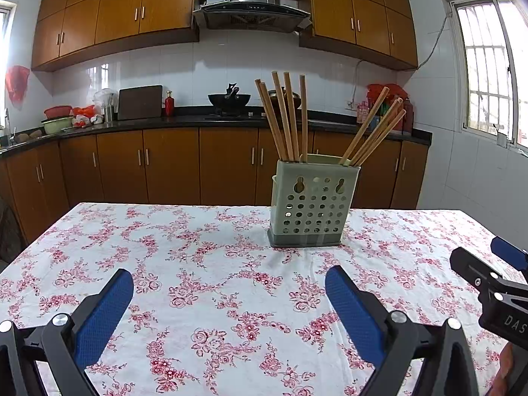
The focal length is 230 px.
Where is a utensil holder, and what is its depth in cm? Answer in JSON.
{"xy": [312, 193], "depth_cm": 32.8}
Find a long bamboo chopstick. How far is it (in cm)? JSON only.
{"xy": [285, 124], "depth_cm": 26.5}
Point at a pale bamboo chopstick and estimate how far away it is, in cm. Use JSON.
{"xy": [352, 148], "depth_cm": 28.5}
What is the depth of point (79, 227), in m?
0.388
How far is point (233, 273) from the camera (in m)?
0.306
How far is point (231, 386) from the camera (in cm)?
15.5
